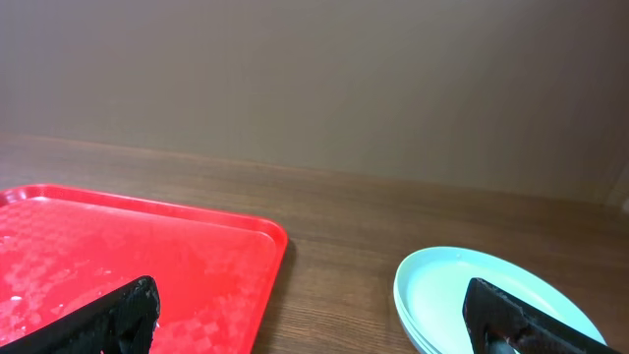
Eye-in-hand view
Input: Is the red tray at (85, 239) rightward of where the gripper currently is? Reply YES or NO.
Output: NO.
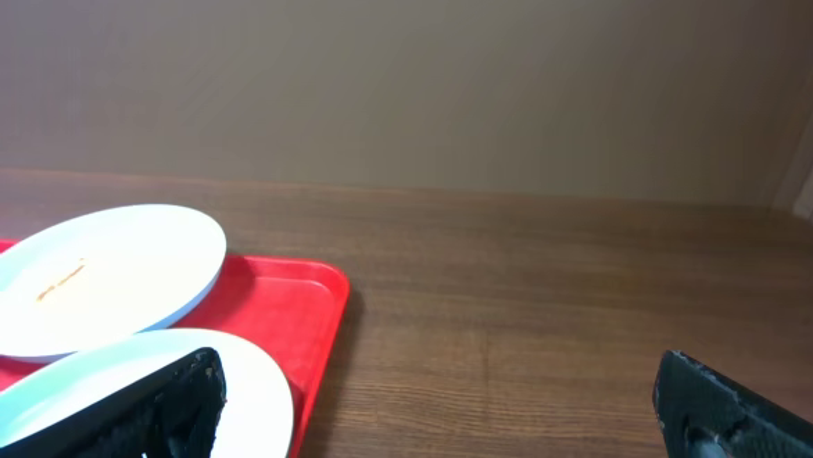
Input: Is the red tray at (275, 299) rightward of where the gripper currently is? Reply YES or NO.
Output: NO.
